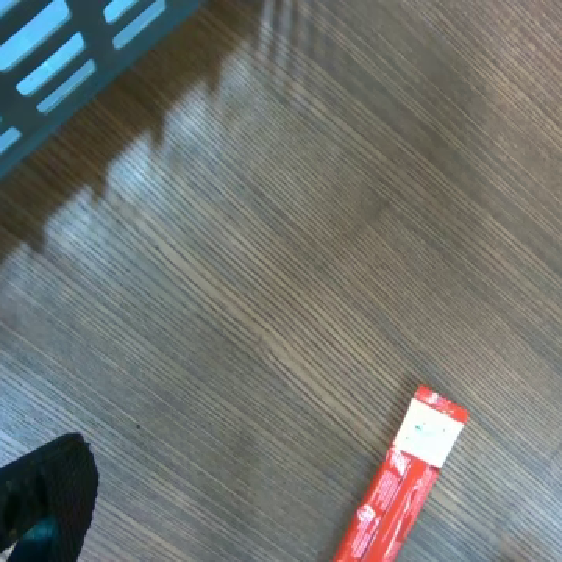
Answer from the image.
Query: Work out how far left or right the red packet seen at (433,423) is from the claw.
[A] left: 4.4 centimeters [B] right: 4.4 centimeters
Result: B
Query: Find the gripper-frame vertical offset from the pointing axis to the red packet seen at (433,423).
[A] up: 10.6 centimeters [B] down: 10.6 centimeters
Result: B
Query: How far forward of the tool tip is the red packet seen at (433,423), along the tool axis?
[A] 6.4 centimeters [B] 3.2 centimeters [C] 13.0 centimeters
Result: C
